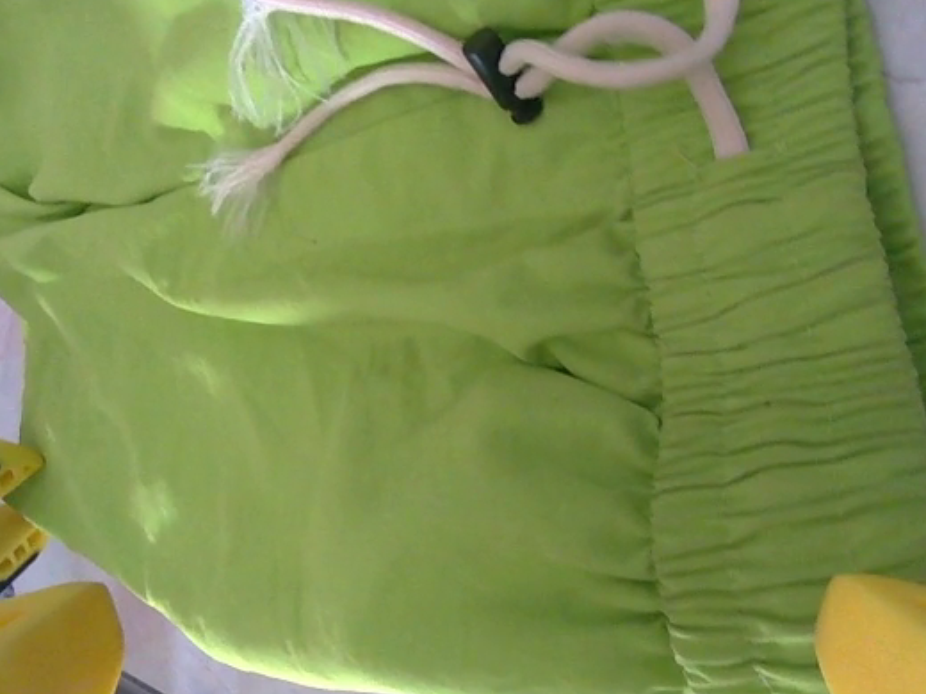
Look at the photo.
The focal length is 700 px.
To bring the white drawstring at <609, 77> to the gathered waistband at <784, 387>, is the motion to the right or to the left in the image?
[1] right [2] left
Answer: 1
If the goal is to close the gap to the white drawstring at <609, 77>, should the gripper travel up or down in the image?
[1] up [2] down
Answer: 1
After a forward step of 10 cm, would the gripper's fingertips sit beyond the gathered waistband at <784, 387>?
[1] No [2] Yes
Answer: 2
